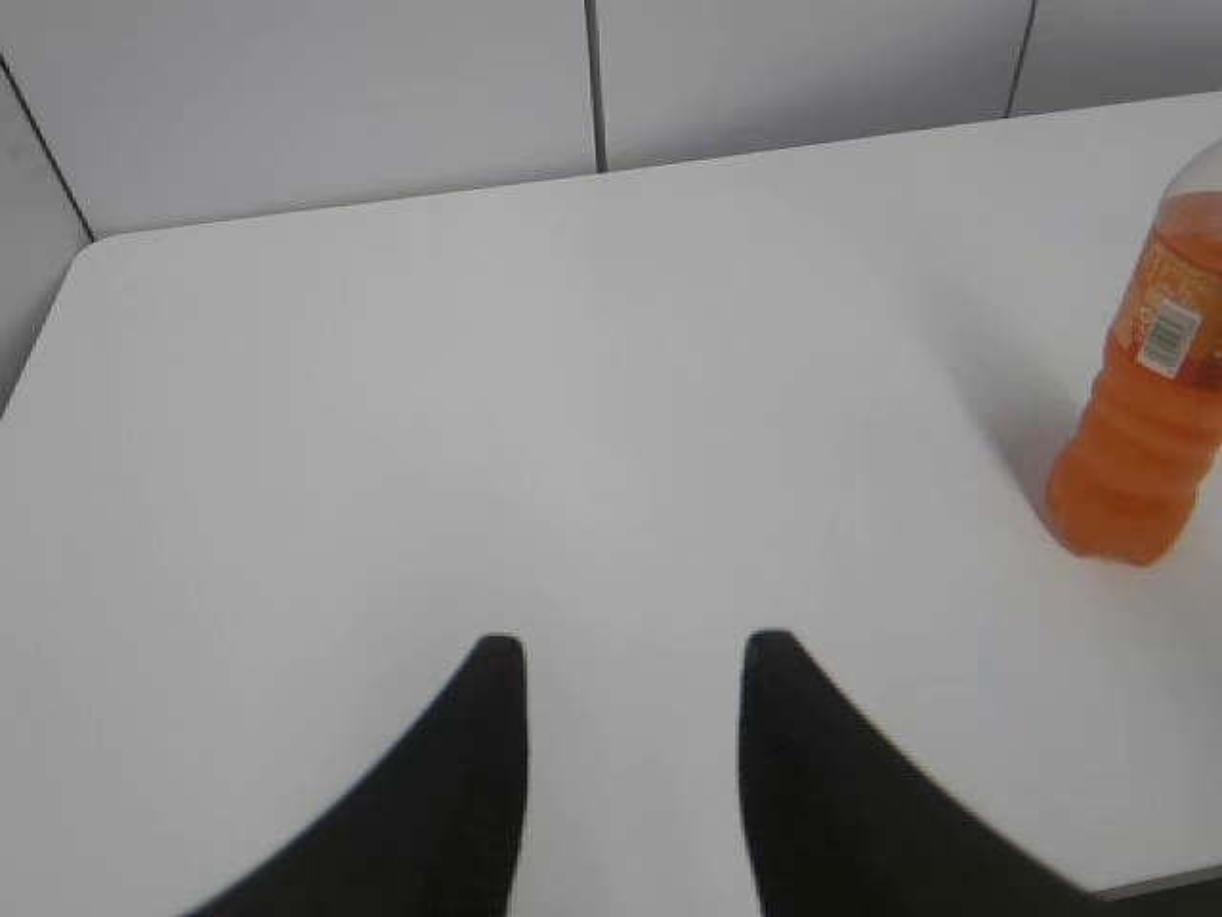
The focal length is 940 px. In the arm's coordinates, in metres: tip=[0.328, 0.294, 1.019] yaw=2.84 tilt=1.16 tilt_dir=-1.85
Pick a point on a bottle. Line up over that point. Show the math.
Bottle: pixel (1121, 482)
Where the gripper would land: below the image
Error right in the image ≈ 0.206 m
Error up in the image ≈ 0.214 m
Image right, in the arm's axes = (cos(yaw), sin(yaw)) = (cos(2.84), sin(2.84)) = (-0.955, 0.297)
Image up, in the arm's axes = (-sin(yaw), cos(yaw)) = (-0.297, -0.955)
Move = error right · image right + error up · image up = 0.206 · (-0.955, 0.297) + 0.214 · (-0.297, -0.955) = (-0.260, -0.143) m
New position = tip + move = (0.328, 0.294) + (-0.260, -0.143) = (0.068, 0.151) m
Length of the move = √((-0.260)² + (-0.143)²) = 0.297 m
Lined up already (within 0.02 m)? 0.297 ≥ 0.02, so no
